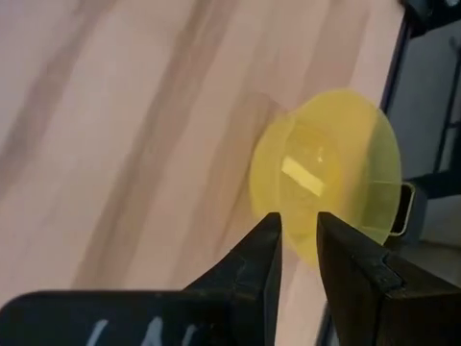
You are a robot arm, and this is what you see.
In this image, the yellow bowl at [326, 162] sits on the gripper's right.
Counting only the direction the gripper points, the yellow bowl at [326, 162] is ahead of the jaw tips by 14.3 centimeters.
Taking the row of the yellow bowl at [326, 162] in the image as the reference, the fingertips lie below it.
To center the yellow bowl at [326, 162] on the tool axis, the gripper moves 3.2 centimeters to the right and 2.0 centimeters down.
